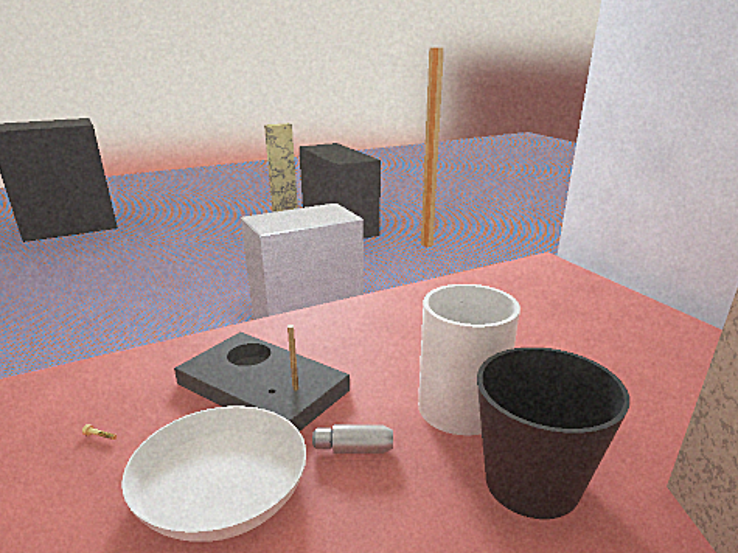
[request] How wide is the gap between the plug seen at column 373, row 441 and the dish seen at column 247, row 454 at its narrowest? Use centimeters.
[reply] 1
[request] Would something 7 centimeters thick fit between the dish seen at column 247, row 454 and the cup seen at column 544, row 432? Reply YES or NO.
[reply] YES
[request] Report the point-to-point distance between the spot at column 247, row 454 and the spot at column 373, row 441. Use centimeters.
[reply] 8
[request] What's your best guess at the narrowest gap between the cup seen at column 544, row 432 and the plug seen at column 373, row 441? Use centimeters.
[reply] 6
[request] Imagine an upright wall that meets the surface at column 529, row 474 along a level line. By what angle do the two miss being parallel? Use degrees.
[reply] 9
